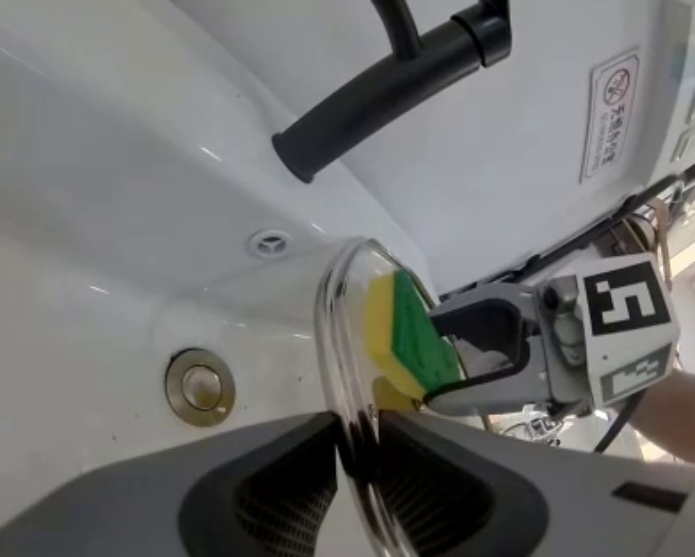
depth reading for the point at (285, 48) (inches)	7.2
depth reading for the drain at (198, 385) (inches)	7.2
depth reading for the sponge at (399, 337) (inches)	6.6
depth reading for the point at (367, 175) (inches)	12.6
depth reading for the point at (400, 212) (inches)	15.2
depth reading for the point at (231, 250) (inches)	6.9
more distant: the point at (509, 228) or the point at (582, 280)	point at (509, 228)
